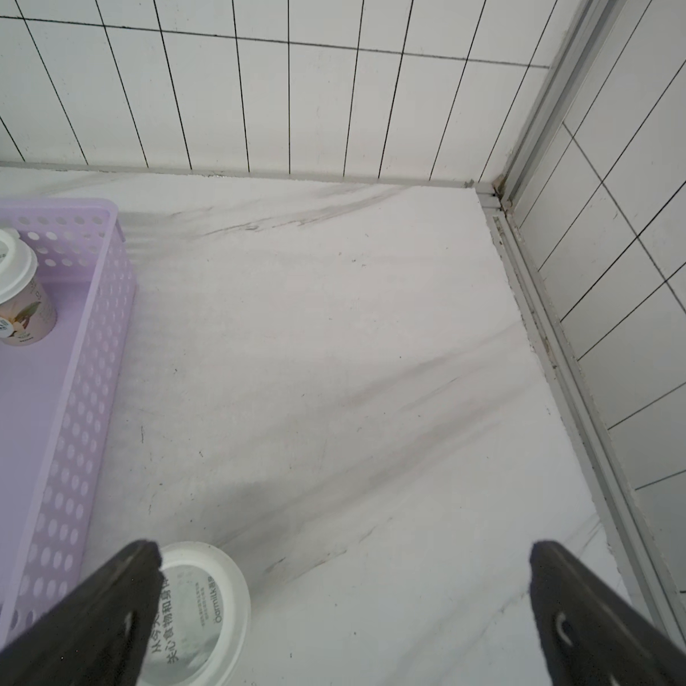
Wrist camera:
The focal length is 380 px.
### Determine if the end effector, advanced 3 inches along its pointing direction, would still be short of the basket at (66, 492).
yes

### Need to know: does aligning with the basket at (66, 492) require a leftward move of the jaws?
yes

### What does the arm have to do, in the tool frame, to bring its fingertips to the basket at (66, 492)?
left: 7.1 inches / down: 4.0 inches / forward: 4.6 inches

